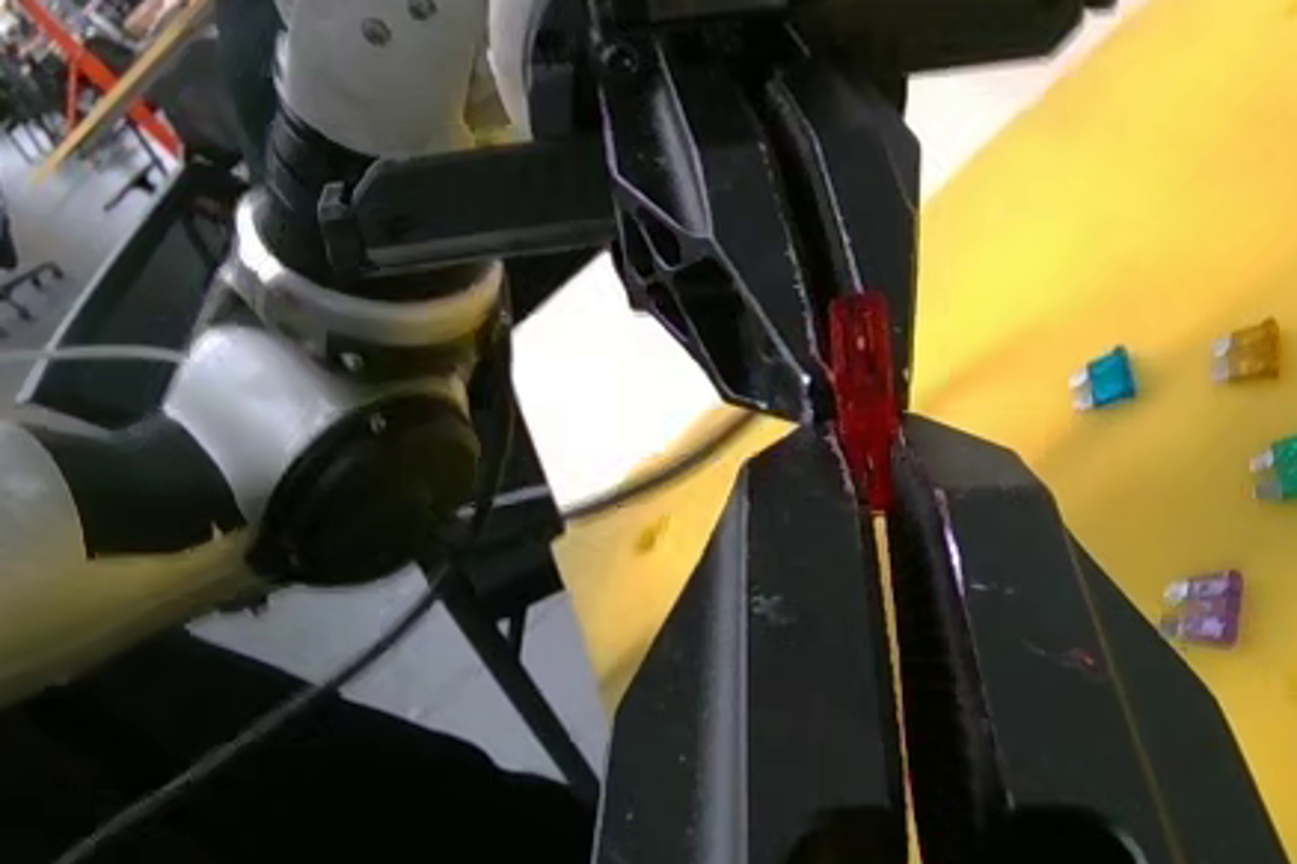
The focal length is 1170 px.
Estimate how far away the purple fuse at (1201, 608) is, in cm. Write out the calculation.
Actual span ~ 1.8 cm
Endpoints: (1164, 608), (1242, 608)
Span in pixels = 1242 - 1164 = 78 px
Depth = focal length * actual span / span in pixels = 1170 * 1.8 / 78 = 27.0 cm
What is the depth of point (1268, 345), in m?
0.327
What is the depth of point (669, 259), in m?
0.143
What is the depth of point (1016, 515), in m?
0.076
